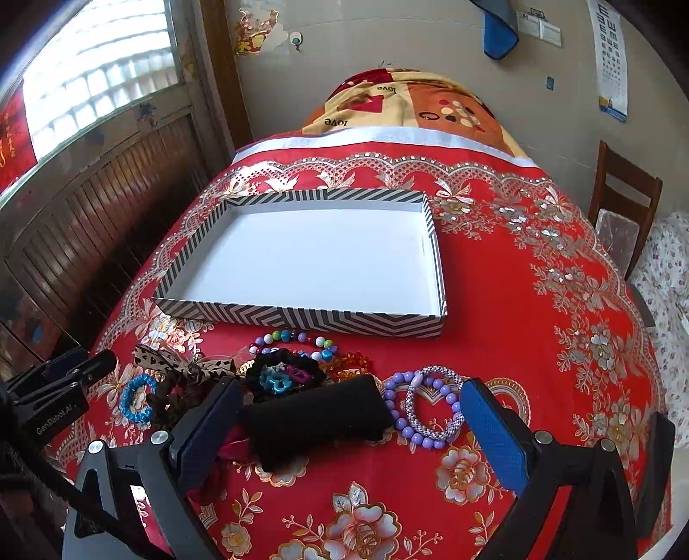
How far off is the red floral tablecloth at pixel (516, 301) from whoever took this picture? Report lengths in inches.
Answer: Around 10.3 in.
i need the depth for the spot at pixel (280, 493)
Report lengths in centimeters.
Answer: Around 16.7 cm.
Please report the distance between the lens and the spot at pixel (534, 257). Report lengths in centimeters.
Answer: Around 30.3 cm.
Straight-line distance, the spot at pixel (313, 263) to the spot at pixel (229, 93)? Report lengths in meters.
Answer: Around 0.775 m.
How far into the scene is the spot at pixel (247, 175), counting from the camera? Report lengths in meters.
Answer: Around 0.491 m.
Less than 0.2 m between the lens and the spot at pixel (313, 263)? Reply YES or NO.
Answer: NO.
